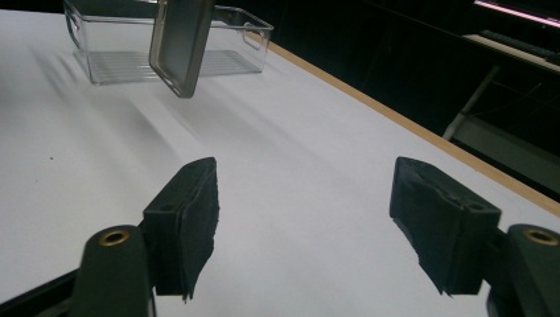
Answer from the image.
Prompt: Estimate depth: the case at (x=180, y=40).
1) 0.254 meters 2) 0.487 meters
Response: 1

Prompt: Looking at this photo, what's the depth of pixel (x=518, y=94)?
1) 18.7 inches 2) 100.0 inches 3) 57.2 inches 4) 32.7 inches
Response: 3

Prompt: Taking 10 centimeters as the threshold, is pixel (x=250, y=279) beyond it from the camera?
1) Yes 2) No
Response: 1

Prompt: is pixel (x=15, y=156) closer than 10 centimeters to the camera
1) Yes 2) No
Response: 2

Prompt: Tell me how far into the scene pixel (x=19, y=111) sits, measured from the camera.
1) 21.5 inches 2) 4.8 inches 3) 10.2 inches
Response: 3

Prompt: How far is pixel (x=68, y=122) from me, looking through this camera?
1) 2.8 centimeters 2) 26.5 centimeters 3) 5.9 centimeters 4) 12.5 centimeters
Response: 2

